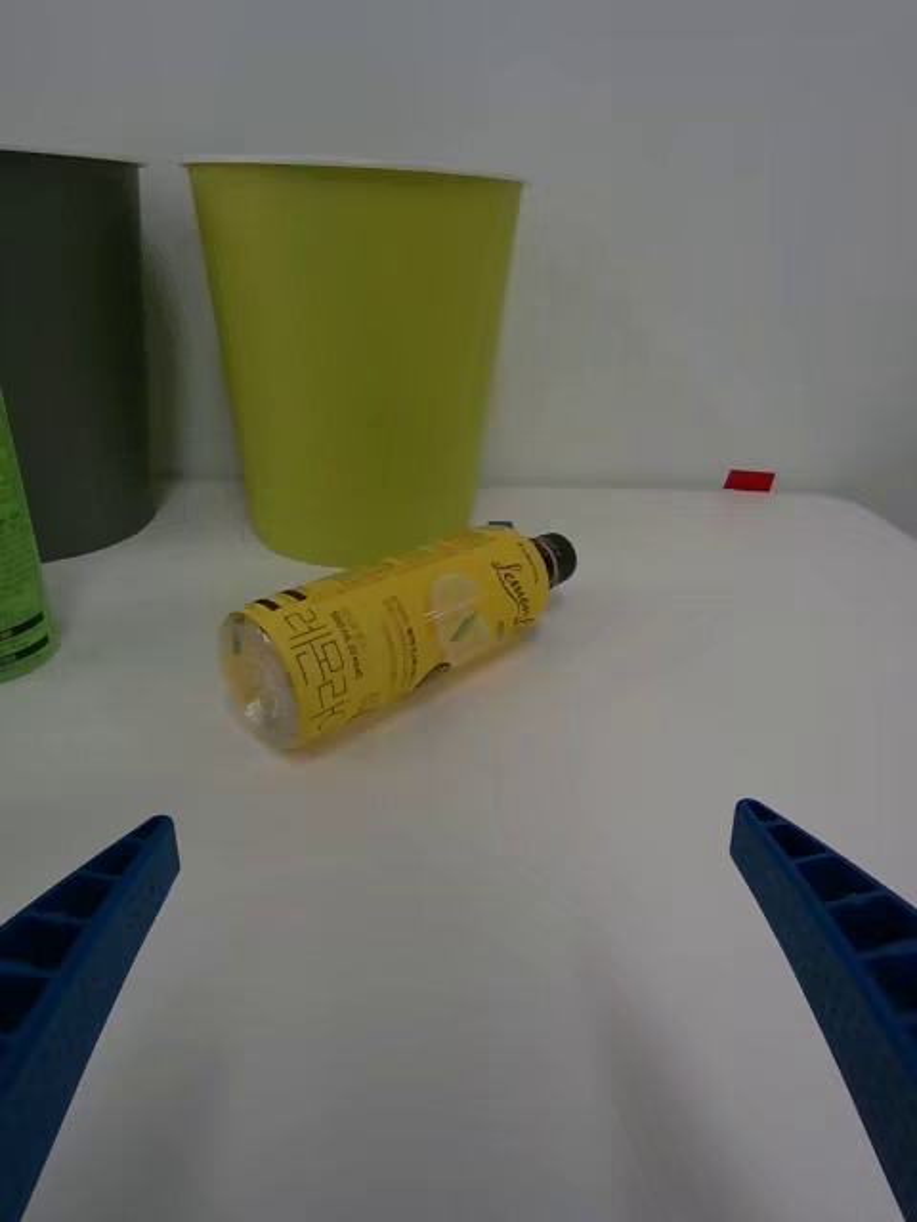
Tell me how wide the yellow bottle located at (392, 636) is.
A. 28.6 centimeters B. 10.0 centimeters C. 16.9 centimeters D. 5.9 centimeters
D
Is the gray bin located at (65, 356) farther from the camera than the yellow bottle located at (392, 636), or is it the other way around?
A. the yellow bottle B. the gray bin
B
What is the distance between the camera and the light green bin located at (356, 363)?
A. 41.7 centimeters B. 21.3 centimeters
A
